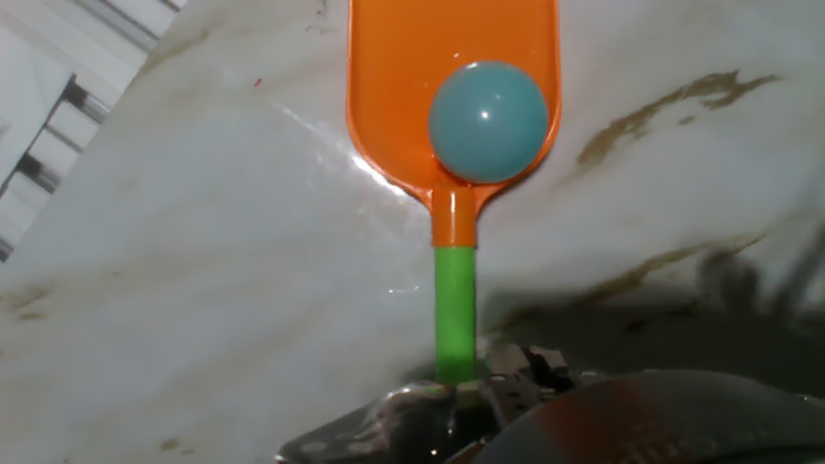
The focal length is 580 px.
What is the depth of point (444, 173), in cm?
28.7
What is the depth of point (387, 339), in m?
0.306
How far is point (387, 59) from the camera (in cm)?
28.7
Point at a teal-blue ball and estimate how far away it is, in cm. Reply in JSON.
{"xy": [487, 110], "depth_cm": 24.7}
